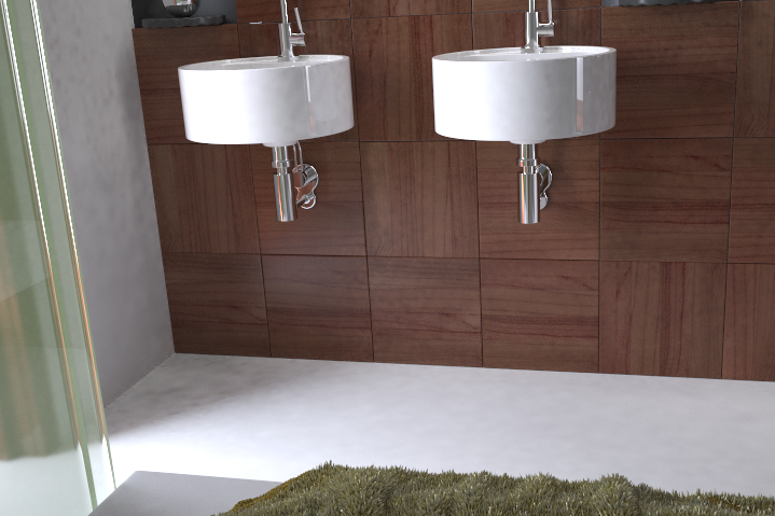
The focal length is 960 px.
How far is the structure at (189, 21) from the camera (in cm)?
257.1
